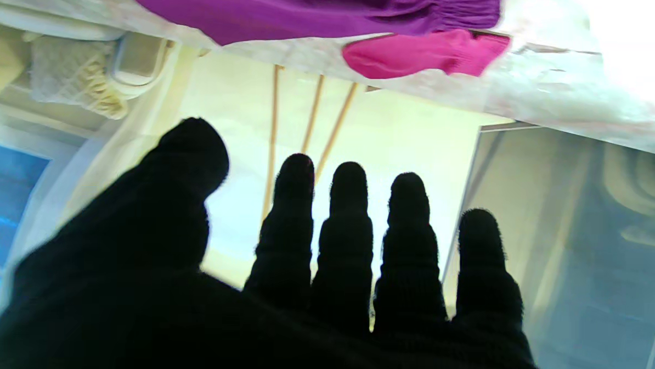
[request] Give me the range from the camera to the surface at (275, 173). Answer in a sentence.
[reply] The surface at (275, 173) lies at roughly 0.592 m from the camera.
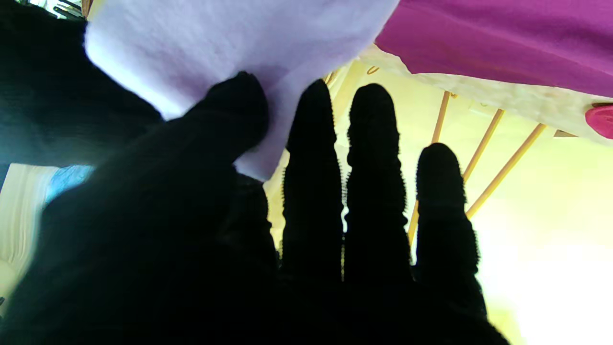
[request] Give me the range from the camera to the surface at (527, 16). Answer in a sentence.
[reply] The surface at (527, 16) lies at roughly 0.204 m from the camera.
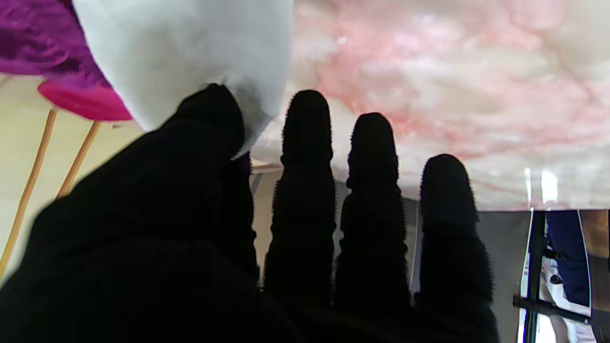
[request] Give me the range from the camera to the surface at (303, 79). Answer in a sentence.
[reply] The surface at (303, 79) lies at roughly 0.197 m from the camera.
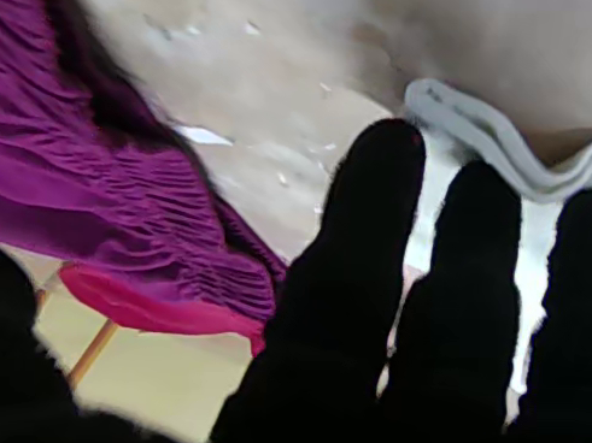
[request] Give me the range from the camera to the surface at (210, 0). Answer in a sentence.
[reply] The surface at (210, 0) lies at roughly 0.144 m from the camera.
